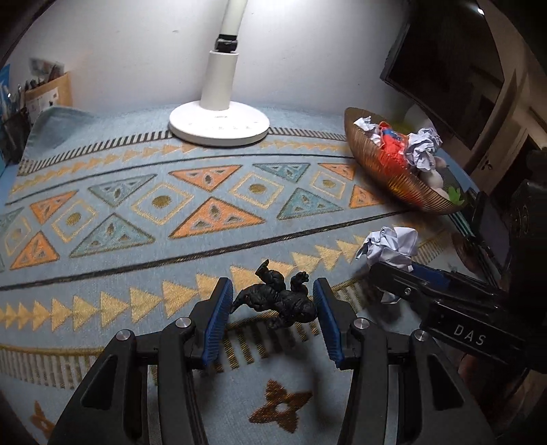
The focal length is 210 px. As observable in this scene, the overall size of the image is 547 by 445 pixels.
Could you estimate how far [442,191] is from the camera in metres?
0.244

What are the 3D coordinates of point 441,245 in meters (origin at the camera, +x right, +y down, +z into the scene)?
(0.273, 0.027, 0.254)

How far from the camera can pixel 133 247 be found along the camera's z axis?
0.465 ft

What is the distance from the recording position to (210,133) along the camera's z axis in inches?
9.49

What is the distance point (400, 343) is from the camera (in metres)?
0.065

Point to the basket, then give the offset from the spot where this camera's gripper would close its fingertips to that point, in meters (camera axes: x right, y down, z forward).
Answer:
(386,170), offset (0.144, -0.106, 0.096)

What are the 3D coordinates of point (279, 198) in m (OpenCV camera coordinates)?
(0.009, -0.031, 0.218)

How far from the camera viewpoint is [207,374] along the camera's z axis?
0.103 metres

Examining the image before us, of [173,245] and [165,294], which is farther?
[173,245]

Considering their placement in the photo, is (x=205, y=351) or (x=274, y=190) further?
(x=274, y=190)

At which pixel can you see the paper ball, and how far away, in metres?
(393, 245), 0.141 metres

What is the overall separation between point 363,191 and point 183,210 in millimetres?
234

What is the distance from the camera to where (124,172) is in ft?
0.617

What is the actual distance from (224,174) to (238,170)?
0.060ft

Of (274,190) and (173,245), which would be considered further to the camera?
(274,190)

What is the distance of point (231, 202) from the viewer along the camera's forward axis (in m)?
0.198

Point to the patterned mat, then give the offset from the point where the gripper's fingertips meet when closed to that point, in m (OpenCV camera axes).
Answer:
(204, 212), offset (-0.059, -0.050, 0.052)

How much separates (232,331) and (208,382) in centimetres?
3.9

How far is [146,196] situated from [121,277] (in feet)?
0.279

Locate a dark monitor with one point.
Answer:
(444, 68)

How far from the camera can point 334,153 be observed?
32.5 centimetres
